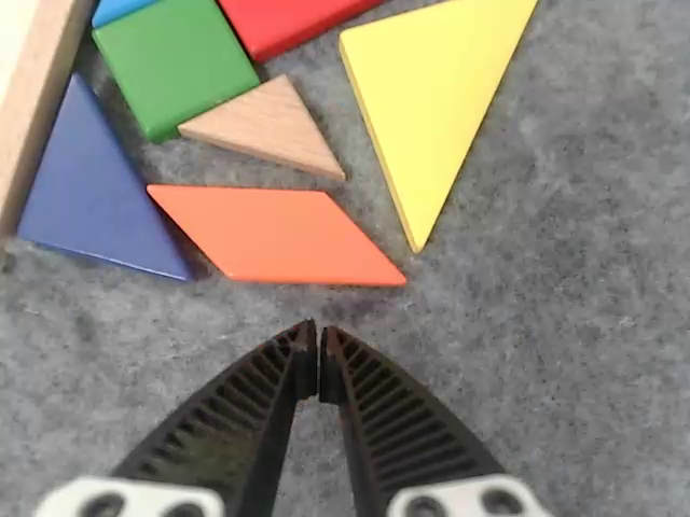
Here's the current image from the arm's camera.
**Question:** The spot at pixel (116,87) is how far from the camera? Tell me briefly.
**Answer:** Looks like 14.4 cm.

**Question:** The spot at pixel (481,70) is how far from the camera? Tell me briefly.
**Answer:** Looks like 14.6 cm.

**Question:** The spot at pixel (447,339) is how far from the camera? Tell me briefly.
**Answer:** Looks like 14.1 cm.

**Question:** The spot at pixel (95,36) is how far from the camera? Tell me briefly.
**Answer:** Looks like 13.6 cm.

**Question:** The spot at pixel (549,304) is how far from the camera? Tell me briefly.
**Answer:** Looks like 14.5 cm.

